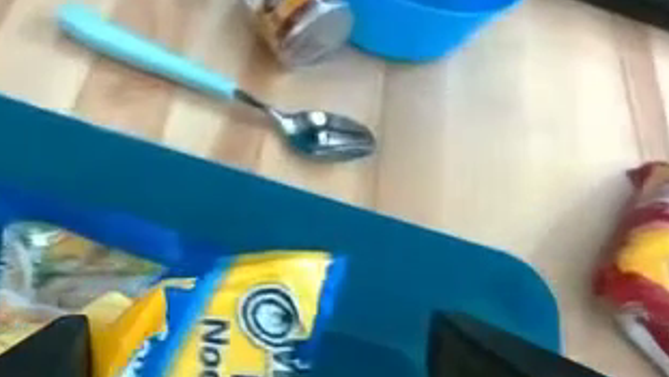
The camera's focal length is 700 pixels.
Farther one, the point at <655, 274> or the point at <599, 72>?

The point at <599, 72>

Give me the range from the camera to the point at <93, 3>. [cm] Spell it out.

Thirty-three centimetres

Compute the depth of the point at <332, 266> in camera coordinates. [cm] Spell it out.

Twenty-three centimetres

Which is closest to the camera between the point at <586, 132> and the point at <132, 233>?

The point at <132, 233>

How long would a straight line from the point at <599, 72> to the point at <655, 274> be? [cm] Spell it out.

Seventeen centimetres

Estimate the camera's range to the point at <463, 143>. [cm] Spell it out.

Thirty-seven centimetres

